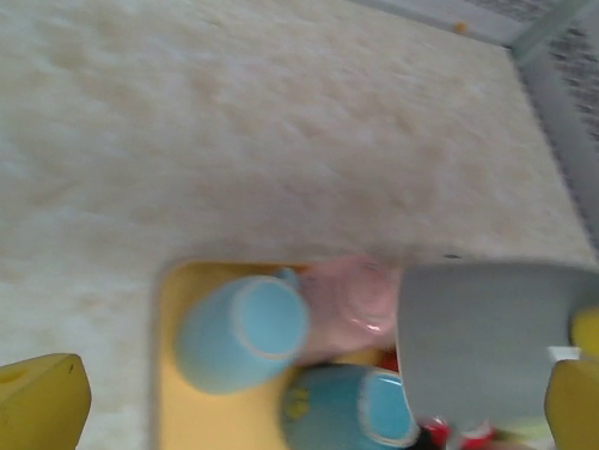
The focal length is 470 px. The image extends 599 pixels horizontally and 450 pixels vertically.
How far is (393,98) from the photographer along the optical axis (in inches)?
25.64

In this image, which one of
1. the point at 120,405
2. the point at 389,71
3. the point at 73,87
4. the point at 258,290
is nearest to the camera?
the point at 258,290

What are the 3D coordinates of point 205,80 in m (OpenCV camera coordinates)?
(-0.103, -0.157, 0.511)

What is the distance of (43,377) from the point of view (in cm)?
8.2

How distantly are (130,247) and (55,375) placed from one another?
0.334 m

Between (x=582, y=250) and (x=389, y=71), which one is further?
(x=582, y=250)

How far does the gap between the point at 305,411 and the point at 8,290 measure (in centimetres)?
24.0

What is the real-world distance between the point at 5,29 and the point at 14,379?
0.461 metres

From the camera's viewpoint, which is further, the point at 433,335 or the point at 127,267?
the point at 127,267

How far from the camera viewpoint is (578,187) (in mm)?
833

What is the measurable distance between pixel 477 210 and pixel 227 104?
366 mm

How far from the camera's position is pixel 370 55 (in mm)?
668

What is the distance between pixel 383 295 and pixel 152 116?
28.2 cm

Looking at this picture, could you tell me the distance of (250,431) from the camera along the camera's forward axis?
38.6 centimetres

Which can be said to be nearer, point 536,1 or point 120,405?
point 120,405

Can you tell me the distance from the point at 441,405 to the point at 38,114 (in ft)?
1.301

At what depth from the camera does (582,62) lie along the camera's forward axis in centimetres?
82.4

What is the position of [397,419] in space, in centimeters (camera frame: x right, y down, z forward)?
(6.9, 13.7, 33.4)

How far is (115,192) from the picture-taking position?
16.41 inches

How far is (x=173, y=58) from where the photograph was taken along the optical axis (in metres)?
0.504

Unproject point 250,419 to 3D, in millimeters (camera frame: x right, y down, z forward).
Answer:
(-40, 158, 389)

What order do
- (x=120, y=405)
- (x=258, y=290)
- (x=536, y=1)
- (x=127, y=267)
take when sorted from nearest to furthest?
(x=258, y=290) < (x=120, y=405) < (x=127, y=267) < (x=536, y=1)

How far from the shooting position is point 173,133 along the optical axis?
0.468m
